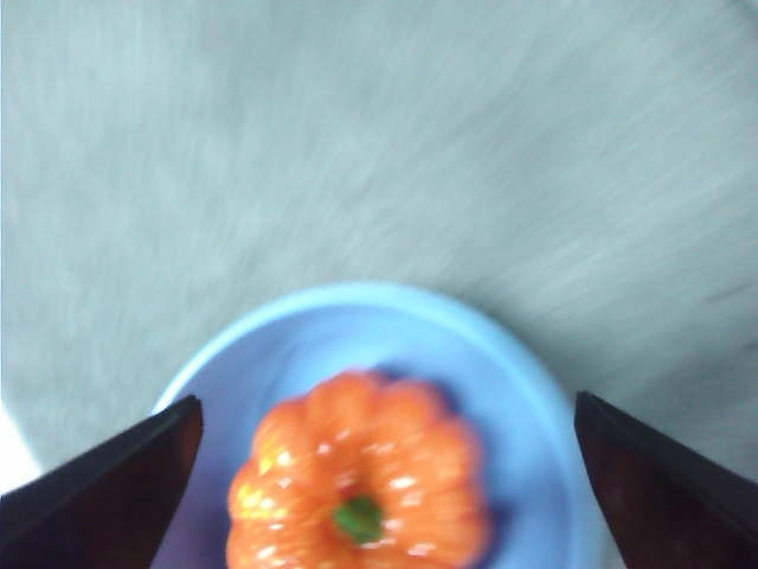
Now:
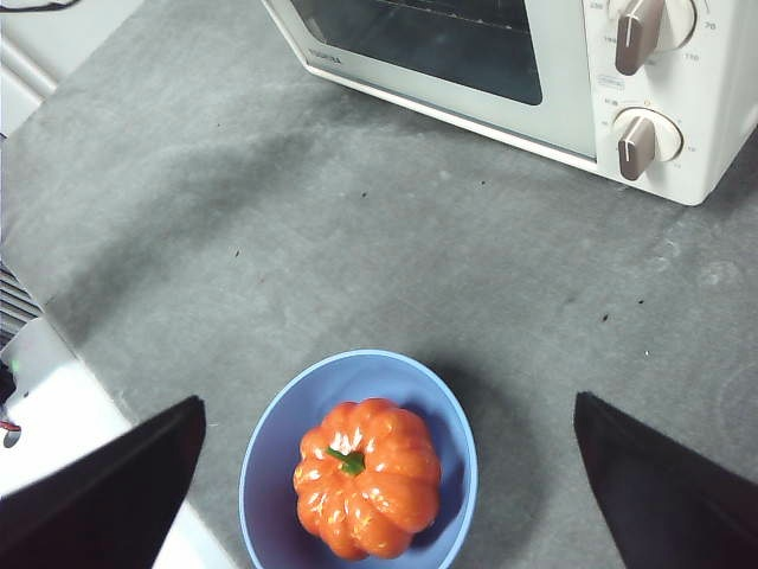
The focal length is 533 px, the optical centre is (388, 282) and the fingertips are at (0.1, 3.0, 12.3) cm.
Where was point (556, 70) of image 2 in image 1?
out of view
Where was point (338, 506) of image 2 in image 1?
out of view
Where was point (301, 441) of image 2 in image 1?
[254, 438]
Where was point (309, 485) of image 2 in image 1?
[265, 529]
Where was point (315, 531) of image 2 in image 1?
out of view
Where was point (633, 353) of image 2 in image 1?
out of view
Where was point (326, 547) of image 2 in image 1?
out of view
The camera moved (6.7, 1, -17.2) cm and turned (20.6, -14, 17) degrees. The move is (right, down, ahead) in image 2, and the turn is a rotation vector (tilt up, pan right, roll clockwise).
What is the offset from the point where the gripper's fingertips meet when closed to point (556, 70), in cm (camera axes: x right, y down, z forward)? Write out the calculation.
Same point in image 1: out of view, so can't triangulate
Estimated depth: about 28.9 cm
Right of the camera = (x - centre x) * depth / focal length = (556 - 388) * 28.9 / 533 = 9.1 cm
Down from the camera = (y - centre y) * depth / focal length = (70 - 282) * 28.9 / 533 = -11.5 cm
Offset = (right, down, depth) - fingertips = (9.1, -11.5, 28.9) - (0.1, 3.0, 12.3) = (9.0, -14.5, 16.6) cm
If I closed now, would that point be between the fingertips? no
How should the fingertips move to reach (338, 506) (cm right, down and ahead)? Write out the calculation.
Same point in image 1: out of view, so can't triangulate
Estimated depth: about 27.2 cm
Right of the camera = (x - centre x) * depth / focal length = (338 - 388) * 27.2 / 533 = -2.6 cm
Down from the camera = (y - centre y) * depth / focal length = (506 - 282) * 27.2 / 533 = 11.4 cm
Offset = (right, down, depth) - fingertips = (-2.6, 11.4, 27.2) - (0.1, 3.0, 12.3) = (-2.7, 8.4, 14.9) cm
If I closed now, would that point be between the fingertips? no
